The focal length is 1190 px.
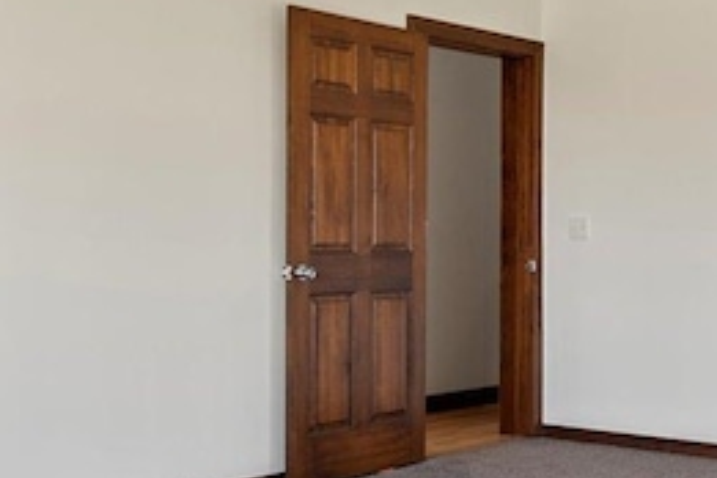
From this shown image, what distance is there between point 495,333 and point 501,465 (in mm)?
2513

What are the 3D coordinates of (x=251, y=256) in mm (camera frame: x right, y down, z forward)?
(-441, 76, 5131)

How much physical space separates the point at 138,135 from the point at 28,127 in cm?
45

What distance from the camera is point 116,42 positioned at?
4.69 meters

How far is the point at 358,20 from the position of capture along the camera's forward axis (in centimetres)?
539

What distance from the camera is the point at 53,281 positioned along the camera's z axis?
450 cm

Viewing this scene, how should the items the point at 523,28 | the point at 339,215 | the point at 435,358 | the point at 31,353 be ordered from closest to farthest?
the point at 31,353 → the point at 339,215 → the point at 523,28 → the point at 435,358

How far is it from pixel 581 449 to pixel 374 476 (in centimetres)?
122

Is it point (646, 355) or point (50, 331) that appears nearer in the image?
point (50, 331)

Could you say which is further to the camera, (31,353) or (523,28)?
(523,28)

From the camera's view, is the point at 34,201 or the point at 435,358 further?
the point at 435,358

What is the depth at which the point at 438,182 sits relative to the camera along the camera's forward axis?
7.77 m

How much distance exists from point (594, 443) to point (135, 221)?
8.98 ft

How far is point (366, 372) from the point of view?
5.42 m

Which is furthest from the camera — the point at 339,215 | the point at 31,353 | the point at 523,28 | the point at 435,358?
the point at 435,358

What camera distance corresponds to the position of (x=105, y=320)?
15.2 ft

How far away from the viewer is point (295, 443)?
5105 mm

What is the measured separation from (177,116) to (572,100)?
2.39 meters

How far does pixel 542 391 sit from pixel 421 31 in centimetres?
206

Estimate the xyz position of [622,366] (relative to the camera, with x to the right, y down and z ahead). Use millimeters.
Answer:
(1374, 668, 6079)

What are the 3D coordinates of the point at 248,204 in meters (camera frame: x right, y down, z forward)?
(-0.45, -0.14, 5.12)

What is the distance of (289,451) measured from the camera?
510 cm

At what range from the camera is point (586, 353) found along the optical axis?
20.5 feet
